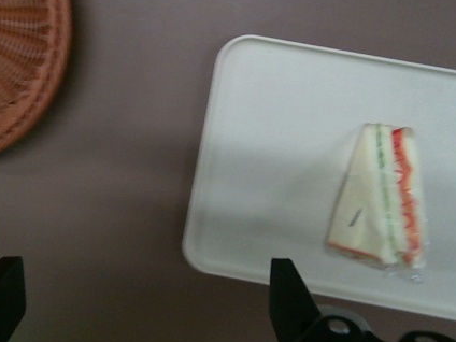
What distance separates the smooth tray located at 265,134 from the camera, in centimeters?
Looks like 44.2 cm.
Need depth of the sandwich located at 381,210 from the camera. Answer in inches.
About 14.6 in.
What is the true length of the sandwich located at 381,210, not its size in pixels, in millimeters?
About 137 mm, I think.
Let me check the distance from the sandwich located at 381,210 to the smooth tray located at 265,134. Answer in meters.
Best guess: 0.132 m.
